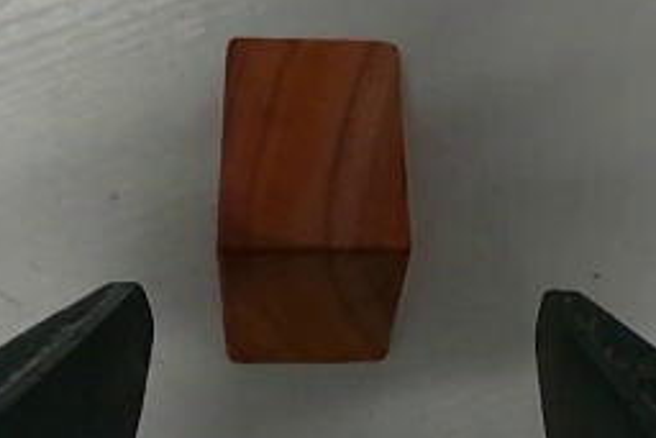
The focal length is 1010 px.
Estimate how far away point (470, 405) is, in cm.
19.2
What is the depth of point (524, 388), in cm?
19.2
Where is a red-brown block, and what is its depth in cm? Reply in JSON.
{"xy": [313, 165], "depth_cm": 15.4}
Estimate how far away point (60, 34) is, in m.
0.169
